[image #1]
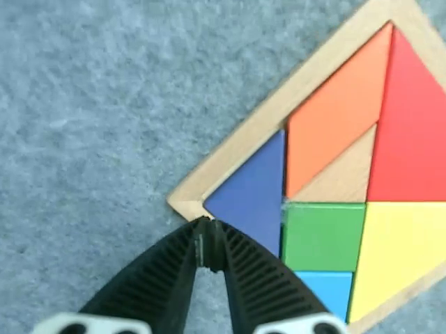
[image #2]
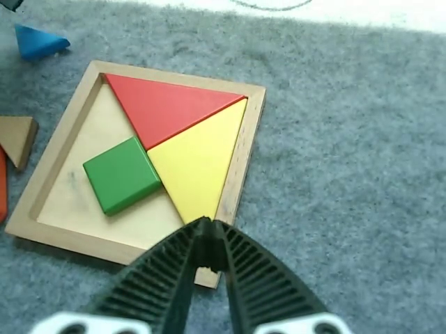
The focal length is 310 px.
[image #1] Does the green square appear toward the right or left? right
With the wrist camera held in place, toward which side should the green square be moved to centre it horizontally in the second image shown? right
